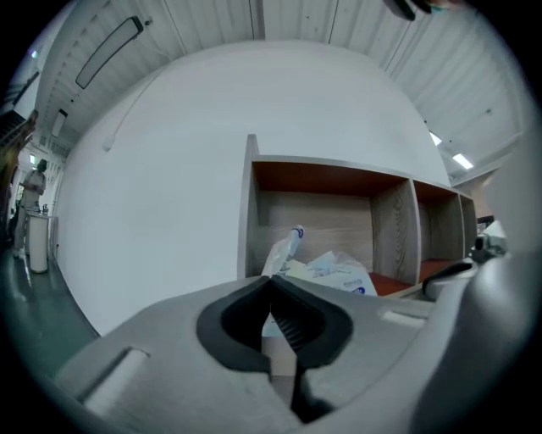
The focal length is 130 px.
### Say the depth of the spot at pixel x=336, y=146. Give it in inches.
13.4

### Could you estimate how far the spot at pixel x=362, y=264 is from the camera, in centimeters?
27.6

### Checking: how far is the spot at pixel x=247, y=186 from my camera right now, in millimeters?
173

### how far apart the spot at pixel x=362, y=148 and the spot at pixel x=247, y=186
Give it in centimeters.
41.2

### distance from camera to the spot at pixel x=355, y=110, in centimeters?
36.9

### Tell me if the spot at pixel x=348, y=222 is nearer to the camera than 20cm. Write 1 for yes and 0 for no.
0

